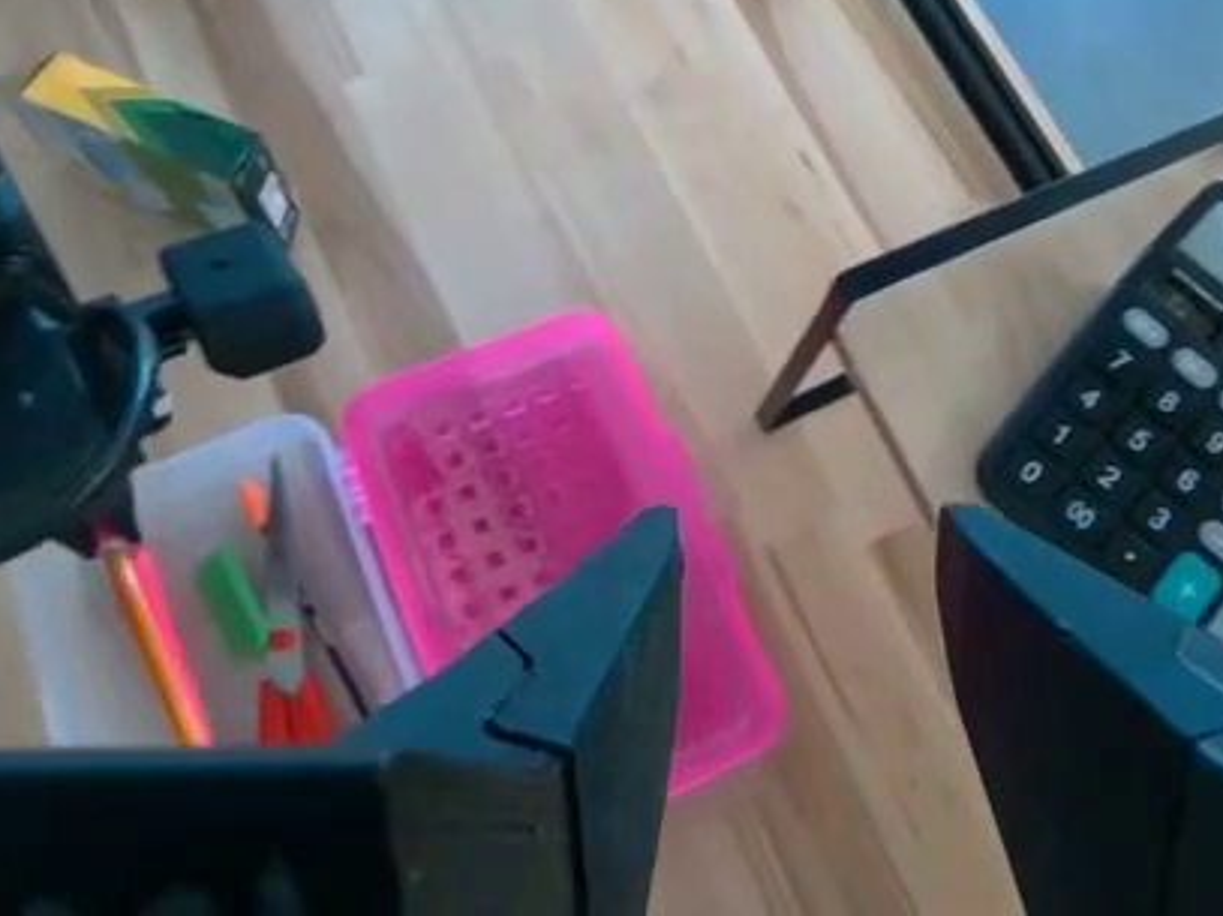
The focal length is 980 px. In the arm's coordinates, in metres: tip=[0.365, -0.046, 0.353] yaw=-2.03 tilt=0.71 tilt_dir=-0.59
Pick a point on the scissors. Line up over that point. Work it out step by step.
Scissors: at (298, 719)
Where the gripper would land: (668, 685)
Error right in the image ≈ -0.156 m
Error up in the image ≈ -0.017 m
Image right, in the arm's axes = (cos(yaw), sin(yaw)) = (cos(-2.03), sin(-2.03)) = (-0.443, -0.896)
Image up, in the arm's axes = (-sin(yaw), cos(yaw)) = (0.896, -0.443)
Move = error right · image right + error up · image up = -0.156 · (-0.443, -0.896) + (-0.017) · (0.896, -0.443) = (0.054, 0.147) m
New position = tip + move = (0.365, -0.046) + (0.054, 0.147) = (0.419, 0.101) m
Length of the move = √(0.054² + 0.147²) = 0.157 m
Already lined up (within 0.02 m)? 0.157 ≥ 0.02, so no
